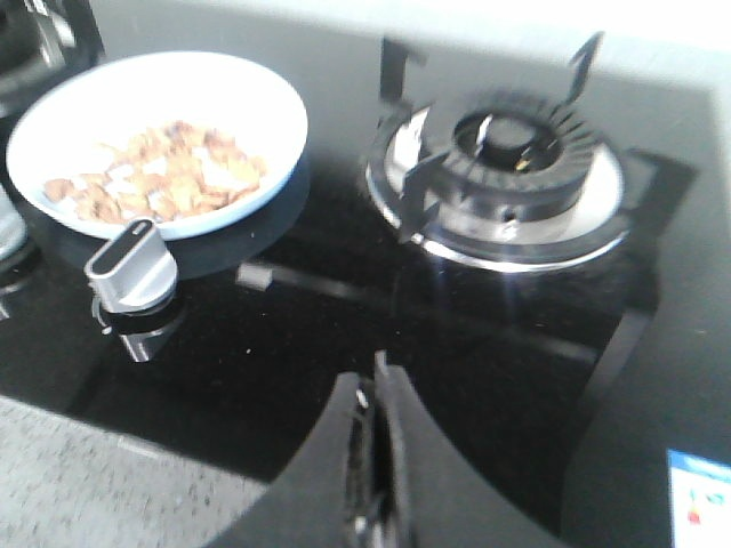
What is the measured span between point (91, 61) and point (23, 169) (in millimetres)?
161

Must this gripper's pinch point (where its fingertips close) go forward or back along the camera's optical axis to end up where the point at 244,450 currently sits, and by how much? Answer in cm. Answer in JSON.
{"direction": "forward", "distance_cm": 13.2}

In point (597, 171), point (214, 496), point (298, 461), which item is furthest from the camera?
point (597, 171)

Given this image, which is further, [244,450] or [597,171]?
[597,171]

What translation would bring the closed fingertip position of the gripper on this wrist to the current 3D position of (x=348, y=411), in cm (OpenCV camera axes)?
(-0.5, -0.7, -2.4)

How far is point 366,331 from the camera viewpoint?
29.3 cm

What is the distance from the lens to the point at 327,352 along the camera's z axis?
0.930 feet

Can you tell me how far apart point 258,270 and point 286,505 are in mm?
256

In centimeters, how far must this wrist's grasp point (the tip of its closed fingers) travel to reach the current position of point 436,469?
4.3

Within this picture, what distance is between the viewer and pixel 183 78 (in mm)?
429

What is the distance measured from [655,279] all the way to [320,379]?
0.200 m

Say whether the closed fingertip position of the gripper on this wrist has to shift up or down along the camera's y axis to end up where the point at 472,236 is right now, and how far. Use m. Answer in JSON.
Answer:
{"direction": "up", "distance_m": 0.046}

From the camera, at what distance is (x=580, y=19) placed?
56.9 cm

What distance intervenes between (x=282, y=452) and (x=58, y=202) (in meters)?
0.211

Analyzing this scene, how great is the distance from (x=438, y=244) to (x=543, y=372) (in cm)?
9.4

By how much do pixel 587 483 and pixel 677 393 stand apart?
7.1 cm

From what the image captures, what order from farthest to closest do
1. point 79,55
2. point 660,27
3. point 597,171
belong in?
point 660,27, point 79,55, point 597,171

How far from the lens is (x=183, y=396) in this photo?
265 mm

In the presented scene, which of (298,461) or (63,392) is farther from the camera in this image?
(63,392)

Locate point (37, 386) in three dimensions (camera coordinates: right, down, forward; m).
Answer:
(-0.153, 0.059, 0.268)

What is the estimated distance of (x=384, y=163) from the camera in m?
0.374

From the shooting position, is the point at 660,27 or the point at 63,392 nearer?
the point at 63,392

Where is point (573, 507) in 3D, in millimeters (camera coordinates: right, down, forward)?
(88, 102, 235)

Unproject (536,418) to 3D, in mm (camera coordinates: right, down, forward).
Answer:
(81, 73, 262)

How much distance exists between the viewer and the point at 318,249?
0.332 meters

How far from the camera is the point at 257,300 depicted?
30.5 cm

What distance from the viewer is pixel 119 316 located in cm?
29.5
